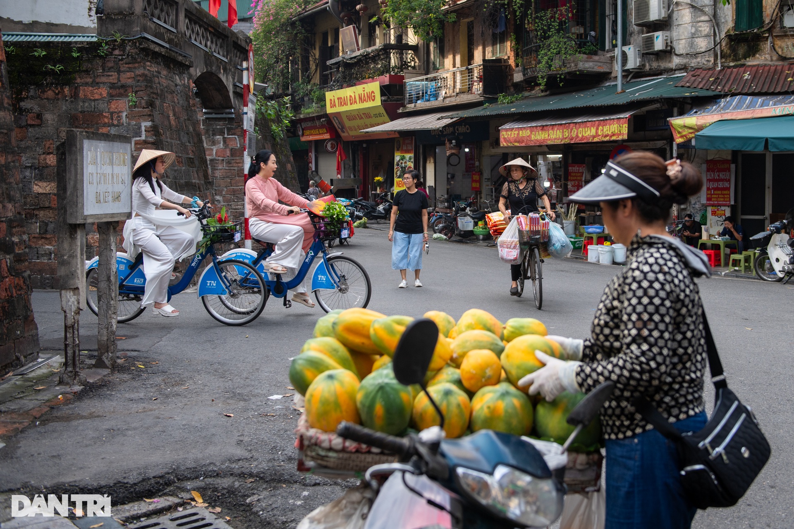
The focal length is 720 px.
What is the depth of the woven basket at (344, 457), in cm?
209.8
